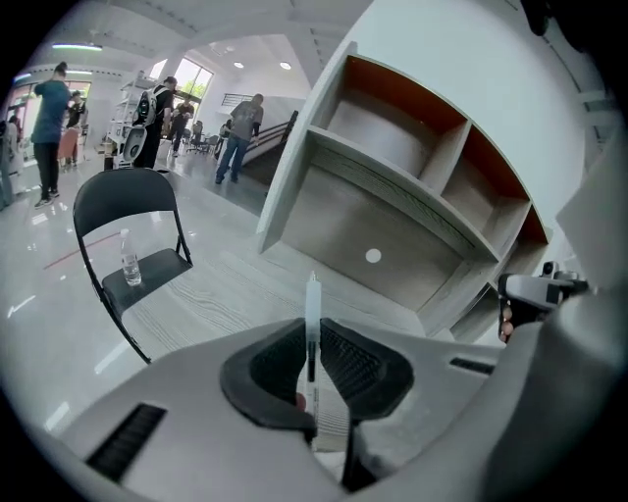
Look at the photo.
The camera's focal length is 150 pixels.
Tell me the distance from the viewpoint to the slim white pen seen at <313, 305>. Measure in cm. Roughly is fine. Estimated at 10 cm.
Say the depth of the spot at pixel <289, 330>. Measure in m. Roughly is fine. Estimated at 0.08 m.
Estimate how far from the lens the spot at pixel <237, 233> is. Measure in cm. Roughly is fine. Somewhere near 178 cm.
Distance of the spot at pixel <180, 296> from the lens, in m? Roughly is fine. Looks like 0.20 m.
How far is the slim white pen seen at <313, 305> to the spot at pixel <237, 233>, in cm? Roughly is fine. That's roughly 194 cm.
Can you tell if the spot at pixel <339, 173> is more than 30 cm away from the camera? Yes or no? Yes.
